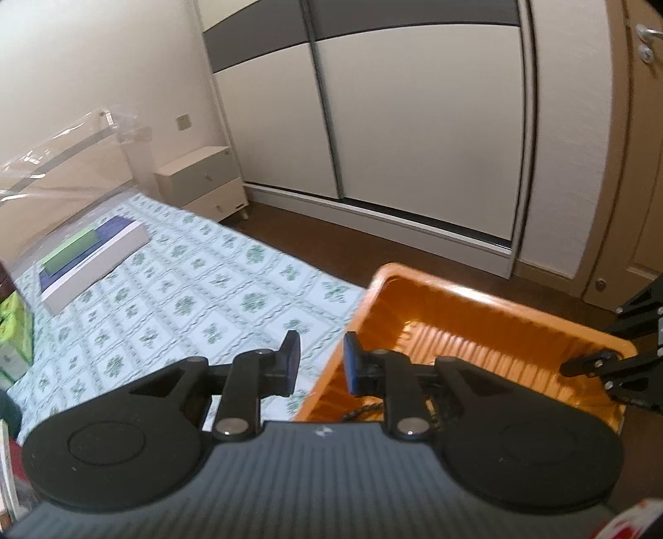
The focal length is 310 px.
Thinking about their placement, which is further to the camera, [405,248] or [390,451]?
[405,248]

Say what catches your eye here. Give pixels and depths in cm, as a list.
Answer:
- beads (365, 409): 28.5 cm

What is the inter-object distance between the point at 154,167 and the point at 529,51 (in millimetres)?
1882

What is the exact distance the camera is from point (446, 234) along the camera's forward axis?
3.887 ft

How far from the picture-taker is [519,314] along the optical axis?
0.21 m

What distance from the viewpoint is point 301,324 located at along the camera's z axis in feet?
1.41

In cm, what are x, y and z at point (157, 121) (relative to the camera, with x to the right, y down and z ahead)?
(-98.4, -83.8, 149.9)

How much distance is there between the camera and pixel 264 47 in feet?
4.03

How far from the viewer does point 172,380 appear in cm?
7.6

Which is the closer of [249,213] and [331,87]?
[331,87]

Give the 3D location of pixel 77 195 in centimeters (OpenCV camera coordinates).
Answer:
(-127.8, -35.3, 120.1)

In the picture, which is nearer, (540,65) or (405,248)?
(540,65)

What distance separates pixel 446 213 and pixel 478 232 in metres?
0.16

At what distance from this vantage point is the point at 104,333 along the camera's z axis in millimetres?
470

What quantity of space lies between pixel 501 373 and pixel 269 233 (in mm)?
1510

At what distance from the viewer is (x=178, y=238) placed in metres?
0.70

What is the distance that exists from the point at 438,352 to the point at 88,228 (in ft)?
3.00

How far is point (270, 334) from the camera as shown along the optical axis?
42.0 cm
